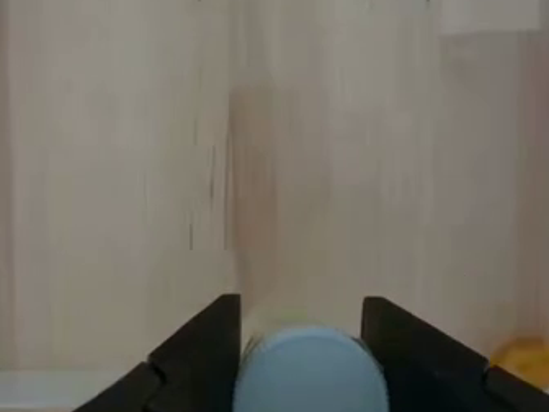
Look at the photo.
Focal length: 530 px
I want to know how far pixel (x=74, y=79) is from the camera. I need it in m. 0.251 m
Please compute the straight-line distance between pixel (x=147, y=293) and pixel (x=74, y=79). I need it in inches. 4.2 in
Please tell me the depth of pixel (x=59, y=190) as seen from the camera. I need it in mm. 252 mm
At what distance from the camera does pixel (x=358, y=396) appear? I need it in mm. 86 mm
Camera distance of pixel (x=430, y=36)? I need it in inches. 9.3 in
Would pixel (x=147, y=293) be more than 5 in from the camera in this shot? yes
